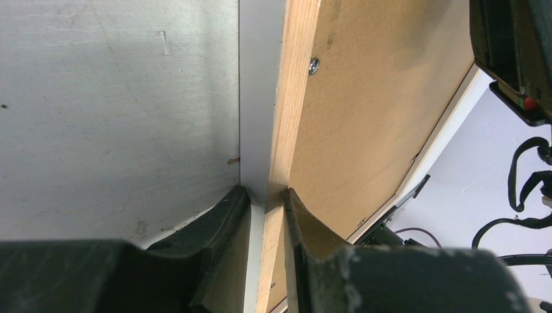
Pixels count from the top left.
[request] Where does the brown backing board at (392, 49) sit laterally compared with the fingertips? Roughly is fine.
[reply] Right: 7 cm.
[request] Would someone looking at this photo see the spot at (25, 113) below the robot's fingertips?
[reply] No.
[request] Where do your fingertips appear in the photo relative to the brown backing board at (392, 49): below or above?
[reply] Below.
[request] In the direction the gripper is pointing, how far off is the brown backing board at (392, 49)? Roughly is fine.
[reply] Roughly 8 cm.
